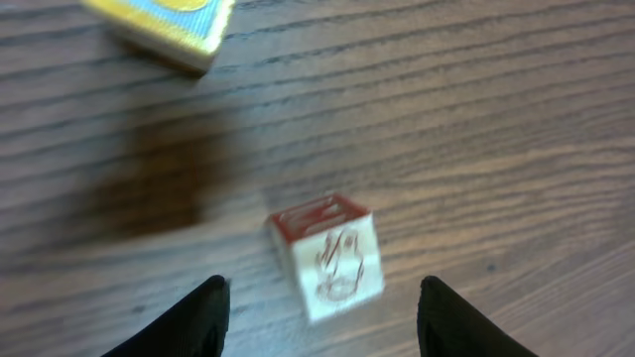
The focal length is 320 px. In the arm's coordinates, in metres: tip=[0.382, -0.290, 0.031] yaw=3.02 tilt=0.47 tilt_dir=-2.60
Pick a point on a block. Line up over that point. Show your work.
Block: at (322, 231)
Going straight down, the gripper lands at: (306, 280)
Gap right in the image ≈ 0.006 m
Gap up in the image ≈ 0.016 m
Image right, in the arm's axes = (cos(yaw), sin(yaw)) = (cos(3.02), sin(3.02)) = (-0.993, 0.121)
Image up, in the arm's axes = (-sin(yaw), cos(yaw)) = (-0.121, -0.993)
Move = gap right · image right + gap up · image up = 0.006 · (-0.993, 0.121) + 0.016 · (-0.121, -0.993) = (-0.008, -0.015) m
Target = tip + move = (0.382, -0.290) + (-0.008, -0.015) = (0.374, -0.305) m
Distance to move = √((-0.008)² + (-0.015)²) = 0.017 m
Lined up already (within 0.02 m)? 0.017 < 0.02, so yes
